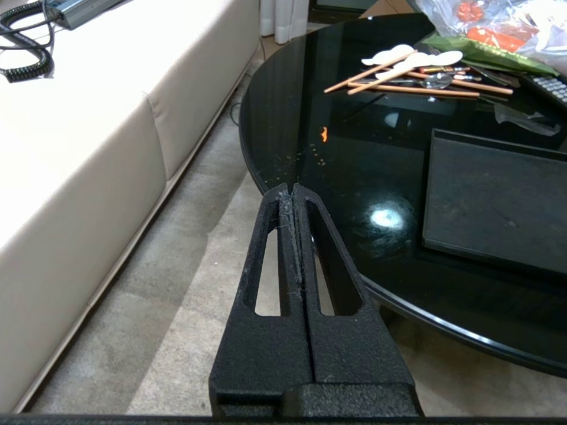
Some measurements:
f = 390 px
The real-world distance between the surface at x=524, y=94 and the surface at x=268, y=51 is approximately 164.8 centimeters.
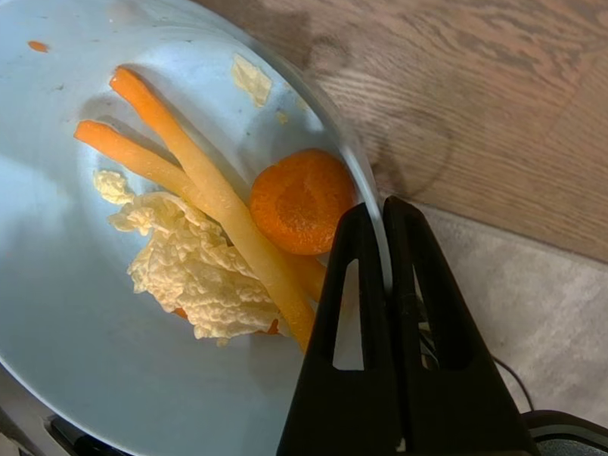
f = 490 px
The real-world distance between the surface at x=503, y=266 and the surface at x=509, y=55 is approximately 32.7 centimeters.
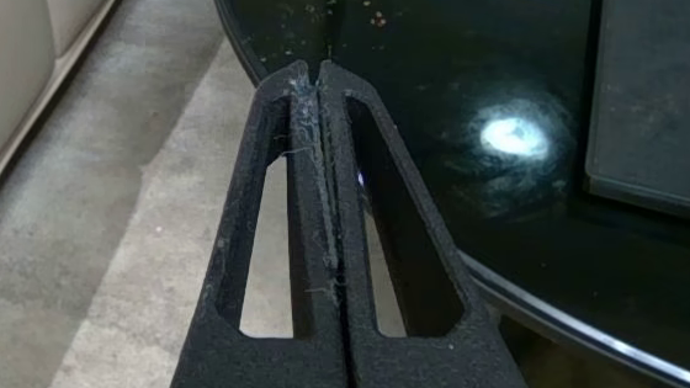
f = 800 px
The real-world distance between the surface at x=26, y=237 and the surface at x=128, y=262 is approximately 14.2 centimeters.
